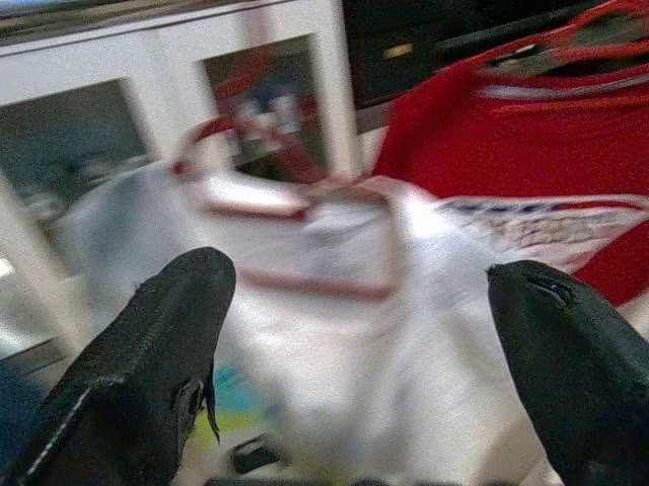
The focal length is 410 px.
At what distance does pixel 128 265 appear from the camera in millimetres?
284

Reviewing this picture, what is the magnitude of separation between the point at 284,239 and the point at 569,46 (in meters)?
0.290

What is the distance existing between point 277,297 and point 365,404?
0.296ft

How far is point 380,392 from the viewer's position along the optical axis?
260 mm

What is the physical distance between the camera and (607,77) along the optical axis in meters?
0.343

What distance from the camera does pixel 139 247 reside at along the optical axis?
0.273 m

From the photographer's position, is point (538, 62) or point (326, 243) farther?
point (538, 62)

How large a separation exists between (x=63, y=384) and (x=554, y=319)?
82 millimetres

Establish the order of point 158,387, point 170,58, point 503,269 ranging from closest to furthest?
1. point 158,387
2. point 503,269
3. point 170,58

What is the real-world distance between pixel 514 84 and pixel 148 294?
0.377 metres

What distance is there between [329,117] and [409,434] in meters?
0.787

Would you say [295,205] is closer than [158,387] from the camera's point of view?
No

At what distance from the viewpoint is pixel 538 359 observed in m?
0.082

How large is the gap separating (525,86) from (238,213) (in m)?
0.280

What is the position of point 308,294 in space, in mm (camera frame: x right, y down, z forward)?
(-14, 34, 262)

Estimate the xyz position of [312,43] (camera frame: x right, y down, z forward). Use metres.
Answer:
(-0.038, -0.407, 0.849)

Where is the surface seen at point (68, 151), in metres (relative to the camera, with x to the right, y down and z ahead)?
(-0.516, -0.176, 0.806)

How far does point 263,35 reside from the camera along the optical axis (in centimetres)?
79.3

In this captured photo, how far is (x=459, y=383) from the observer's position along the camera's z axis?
0.252 metres

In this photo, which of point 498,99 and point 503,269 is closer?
point 503,269

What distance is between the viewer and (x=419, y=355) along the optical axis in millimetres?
245

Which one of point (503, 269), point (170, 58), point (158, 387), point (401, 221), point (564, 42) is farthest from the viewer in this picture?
point (170, 58)

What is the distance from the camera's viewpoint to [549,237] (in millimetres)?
420
